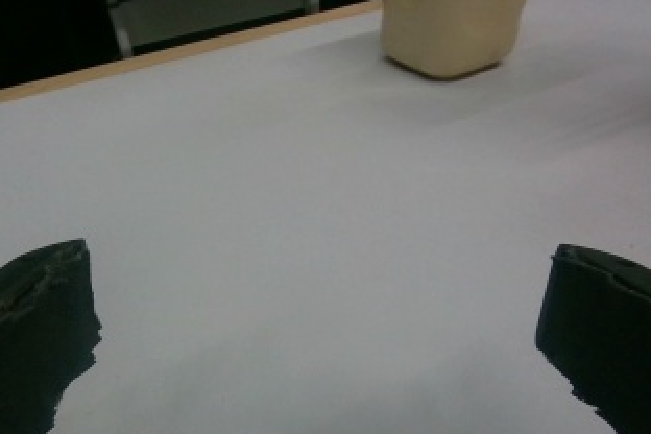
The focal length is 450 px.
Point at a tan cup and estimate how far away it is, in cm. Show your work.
Pixel: (449, 30)
Edge pixels: (382, 35), (516, 35)
Apparent span = 516 - 382 = 134 px
Real span ≈ 9.6 cm
Depth = focal length · real span / apparent span = 450 · 9.6 / 134 = 32.2 cm
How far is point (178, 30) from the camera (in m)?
1.653
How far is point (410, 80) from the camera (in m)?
0.344
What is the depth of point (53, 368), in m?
0.073
